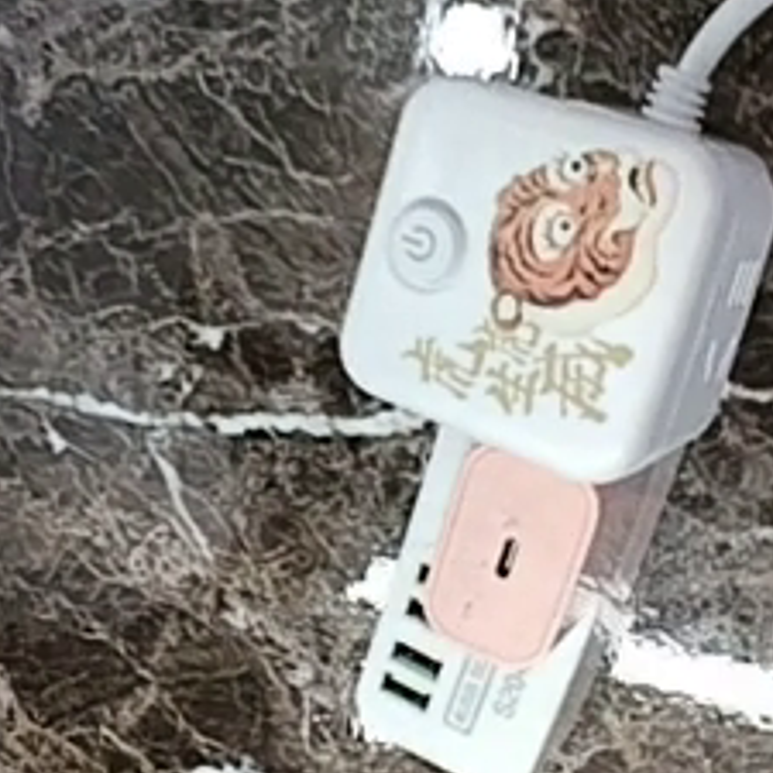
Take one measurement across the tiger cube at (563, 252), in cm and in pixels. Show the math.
Actual span ≈ 5.6 cm
Endpoints: (501, 448), (608, 111)
Span in pixels = sqrt((608 - 501)^2 + (448 - 111)^2) = 354 px
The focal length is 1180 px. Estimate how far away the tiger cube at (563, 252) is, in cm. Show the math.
Depth = focal length * actual span / span in pixels = 1180 * 5.6 / 354 = 18.7 cm
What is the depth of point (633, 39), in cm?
26.1
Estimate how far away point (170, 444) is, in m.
0.337
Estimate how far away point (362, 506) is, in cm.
30.7
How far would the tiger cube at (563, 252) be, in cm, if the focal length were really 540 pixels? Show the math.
Depth = focal length * actual span / span in pixels = 540 * 5.6 / 354 = 8.5 cm
